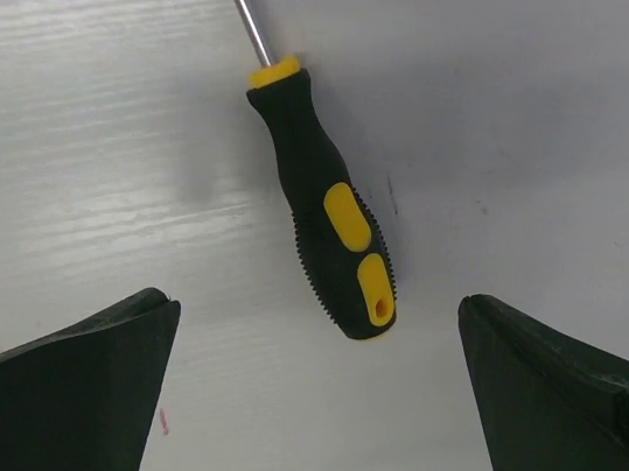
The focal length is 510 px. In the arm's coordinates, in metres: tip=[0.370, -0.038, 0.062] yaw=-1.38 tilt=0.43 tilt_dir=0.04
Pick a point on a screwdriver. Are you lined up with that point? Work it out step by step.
Screwdriver: pixel (336, 230)
Going straight down, the gripper lands at: (311, 252)
Offset right in the image ≈ 0.008 m
Offset up in the image ≈ 0.010 m
Image right, in the arm's axes = (cos(yaw), sin(yaw)) = (cos(-1.38), sin(-1.38)) = (0.190, -0.982)
Image up, in the arm's axes = (-sin(yaw), cos(yaw)) = (0.982, 0.190)
Move = offset right × image right + offset up × image up = 0.008 × (0.190, -0.982) + 0.010 × (0.982, 0.190) = (0.011, -0.006) m
Goal = tip + move = (0.370, -0.038) + (0.011, -0.006) = (0.381, -0.044) m
Distance to move = √(0.011² + (-0.006)²) = 0.013 m
Lined up (within 0.02 m)? 0.013 < 0.02, so yes
